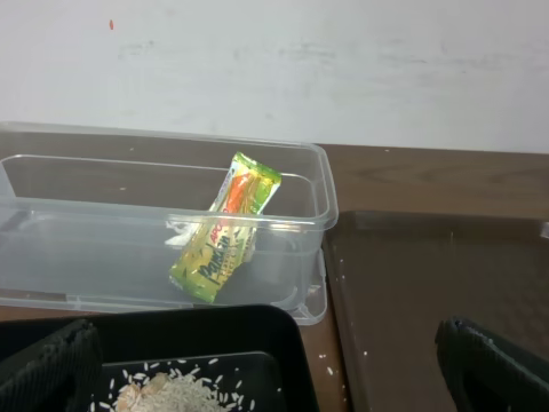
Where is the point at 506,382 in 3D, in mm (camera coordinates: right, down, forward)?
(44, 34, 71)

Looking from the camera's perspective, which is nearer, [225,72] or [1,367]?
[1,367]

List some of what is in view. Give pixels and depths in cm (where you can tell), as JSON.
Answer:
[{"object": "dark brown serving tray", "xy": [446, 285], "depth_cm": 35.1}, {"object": "green-and-yellow wrapper", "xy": [228, 229], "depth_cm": 26.0}, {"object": "clear tub", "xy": [34, 206]}, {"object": "black tray", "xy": [240, 332], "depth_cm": 26.9}]

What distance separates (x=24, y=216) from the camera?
258 millimetres

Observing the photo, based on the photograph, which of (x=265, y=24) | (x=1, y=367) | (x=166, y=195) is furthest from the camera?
(x=265, y=24)

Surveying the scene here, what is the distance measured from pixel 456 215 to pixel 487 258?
0.203 ft

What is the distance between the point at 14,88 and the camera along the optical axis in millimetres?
539

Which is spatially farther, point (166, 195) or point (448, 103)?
point (448, 103)

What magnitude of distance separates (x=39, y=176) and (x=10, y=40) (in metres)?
0.26

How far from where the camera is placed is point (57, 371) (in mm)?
76

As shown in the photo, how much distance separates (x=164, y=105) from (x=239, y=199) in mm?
307

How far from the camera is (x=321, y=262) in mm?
353

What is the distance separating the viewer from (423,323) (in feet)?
1.02

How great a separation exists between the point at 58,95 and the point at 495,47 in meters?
0.65

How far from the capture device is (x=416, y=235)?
0.41 metres

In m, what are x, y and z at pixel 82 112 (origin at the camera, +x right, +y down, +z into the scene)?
(-0.295, -0.143, 0.562)

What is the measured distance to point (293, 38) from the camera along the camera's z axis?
520 mm

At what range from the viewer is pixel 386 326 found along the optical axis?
0.998 feet
